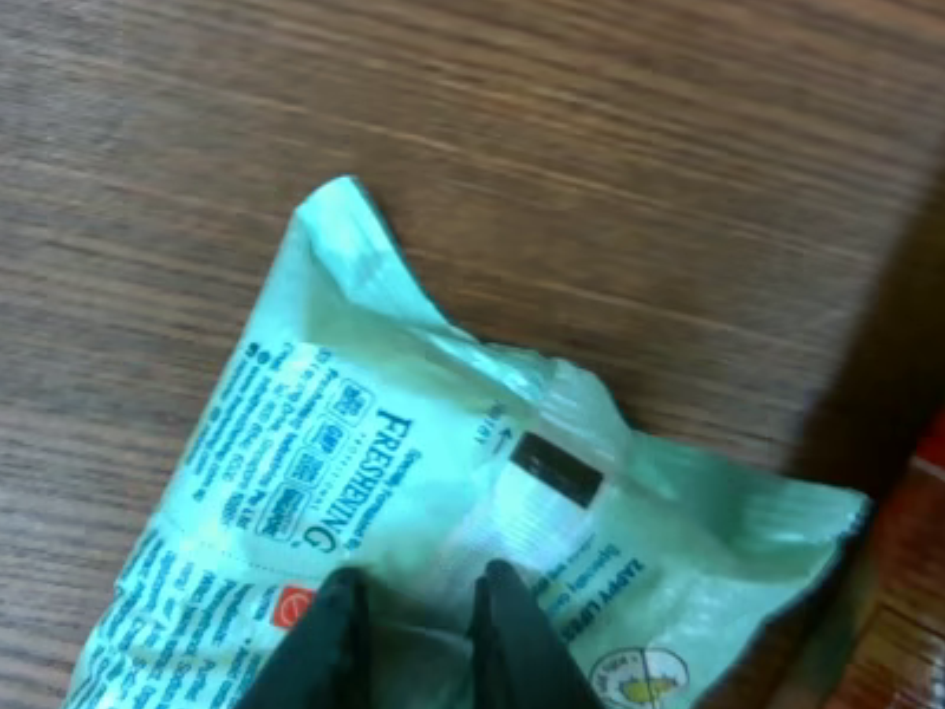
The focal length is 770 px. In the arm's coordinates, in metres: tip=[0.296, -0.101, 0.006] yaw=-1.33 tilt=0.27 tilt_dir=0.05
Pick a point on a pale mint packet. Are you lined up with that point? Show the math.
Pale mint packet: at (374, 417)
Where the gripper would land: (420, 606)
Error right in the picture: about -0.006 m
Error up in the picture: about 0.024 m
Picture right, in the arm's axes = (cos(yaw), sin(yaw)) = (cos(-1.33), sin(-1.33)) = (0.238, -0.971)
Picture up, in the arm's axes = (-sin(yaw), cos(yaw)) = (0.971, 0.238)
Move = error right * picture right + error up * picture up = -0.006 * (0.238, -0.971) + 0.024 * (0.971, 0.238) = (0.022, 0.012) m
Goal = tip + move = (0.296, -0.101) + (0.022, 0.012) = (0.318, -0.089) m
Distance to move = sqrt(0.022^2 + 0.012^2) = 0.025 m
Lined up (within 0.02 m)? 0.025 >= 0.02, so no
